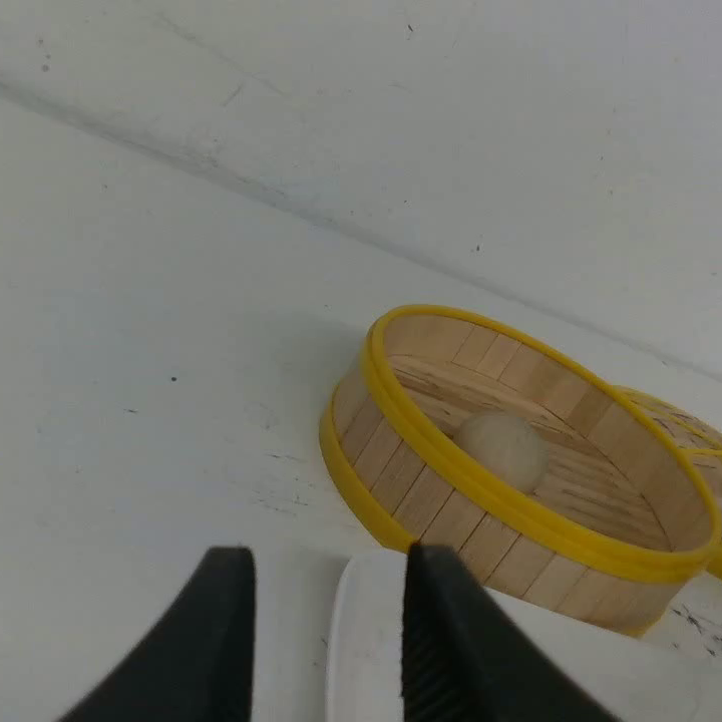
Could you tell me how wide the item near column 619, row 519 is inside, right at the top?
Roughly 8.4 inches
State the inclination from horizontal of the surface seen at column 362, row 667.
Roughly 6 degrees
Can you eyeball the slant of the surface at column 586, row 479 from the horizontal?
Roughly 2 degrees
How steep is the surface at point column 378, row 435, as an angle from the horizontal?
Roughly 90 degrees
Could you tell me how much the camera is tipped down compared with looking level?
Roughly 25 degrees
